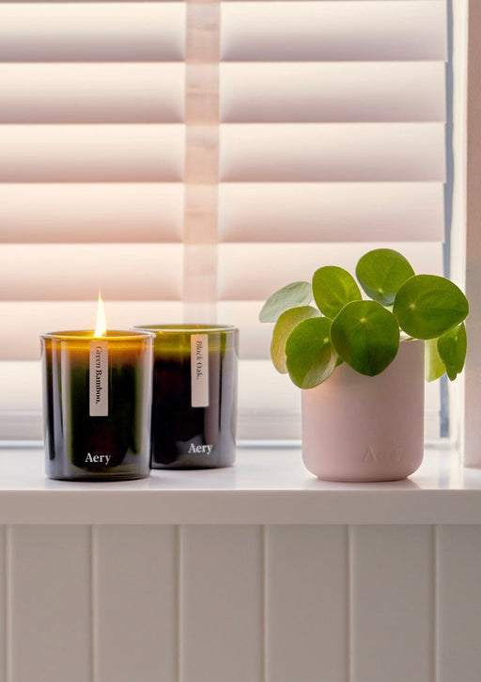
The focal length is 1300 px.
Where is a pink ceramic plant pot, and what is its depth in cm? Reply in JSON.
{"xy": [367, 421], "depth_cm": 85.4}
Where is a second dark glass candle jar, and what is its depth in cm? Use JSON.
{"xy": [193, 396], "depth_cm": 90.4}
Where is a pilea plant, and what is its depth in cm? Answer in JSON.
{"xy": [366, 320], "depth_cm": 83.1}
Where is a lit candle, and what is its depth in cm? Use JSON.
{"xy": [98, 404], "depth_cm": 85.4}
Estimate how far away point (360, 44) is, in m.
0.997
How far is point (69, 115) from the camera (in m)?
1.006
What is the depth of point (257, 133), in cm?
100.1
